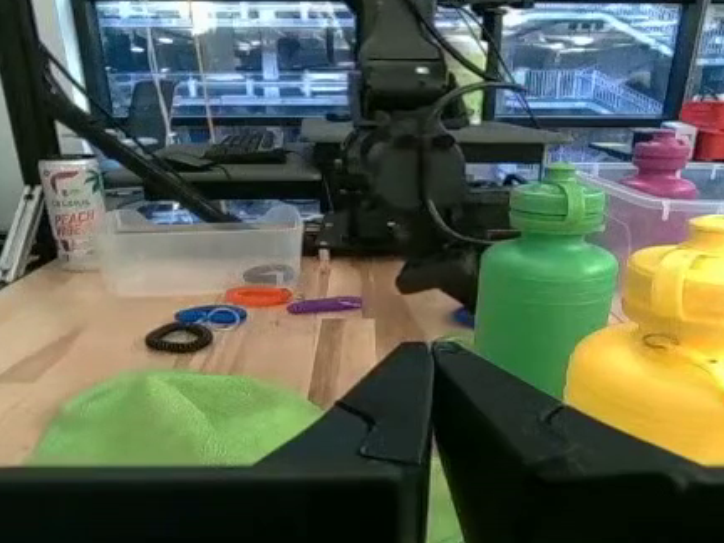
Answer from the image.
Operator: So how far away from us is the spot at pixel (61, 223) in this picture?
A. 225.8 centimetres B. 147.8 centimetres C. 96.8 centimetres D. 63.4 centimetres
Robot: D. 63.4 centimetres
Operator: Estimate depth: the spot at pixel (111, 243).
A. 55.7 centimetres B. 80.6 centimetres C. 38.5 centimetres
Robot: A. 55.7 centimetres
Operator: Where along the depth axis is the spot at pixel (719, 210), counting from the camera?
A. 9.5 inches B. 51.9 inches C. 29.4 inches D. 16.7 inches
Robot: D. 16.7 inches
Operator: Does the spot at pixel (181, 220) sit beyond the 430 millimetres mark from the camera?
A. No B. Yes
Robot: B. Yes
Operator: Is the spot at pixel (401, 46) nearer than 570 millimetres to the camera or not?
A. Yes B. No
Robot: A. Yes
